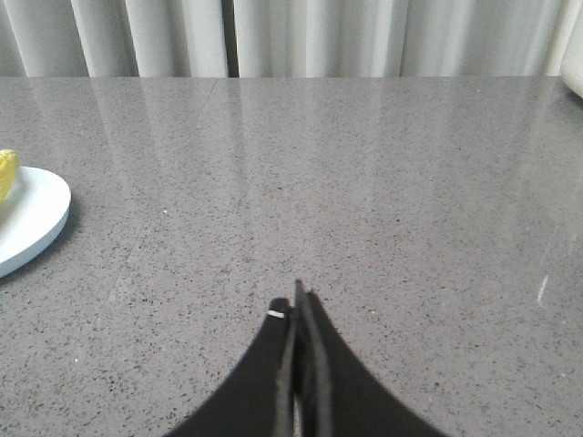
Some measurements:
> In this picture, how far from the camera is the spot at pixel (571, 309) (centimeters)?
Approximately 32.5 centimeters.
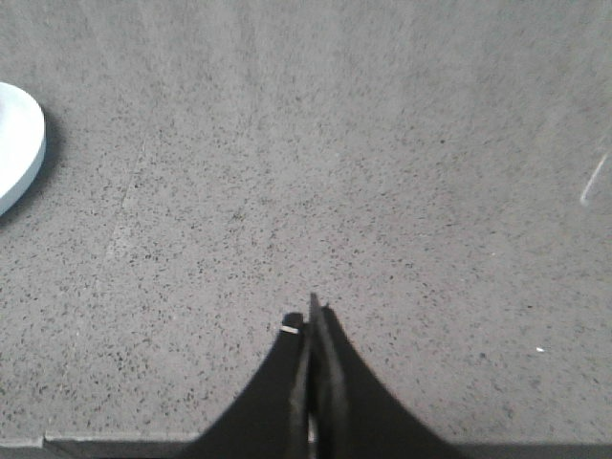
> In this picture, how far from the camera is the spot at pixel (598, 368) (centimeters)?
Approximately 25.3 centimeters.
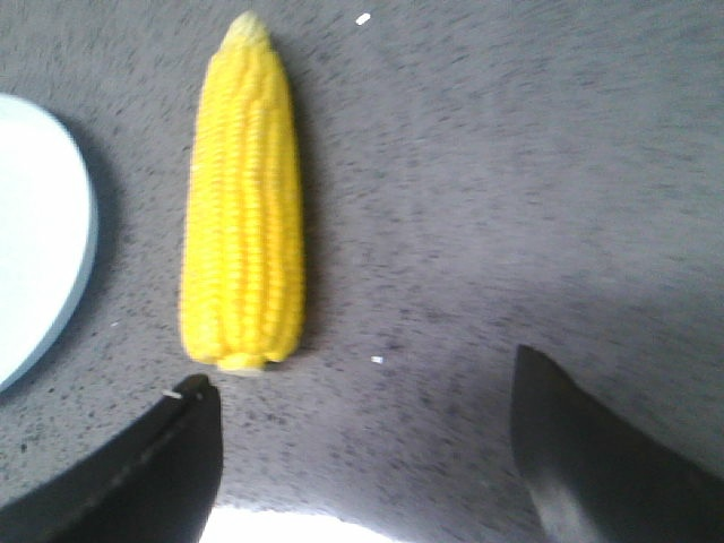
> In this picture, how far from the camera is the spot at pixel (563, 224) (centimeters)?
Approximately 25.6 centimeters.
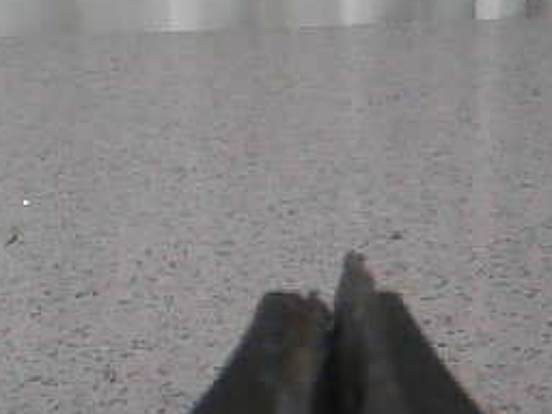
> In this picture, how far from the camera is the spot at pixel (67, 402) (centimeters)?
Approximately 39.9 centimeters.
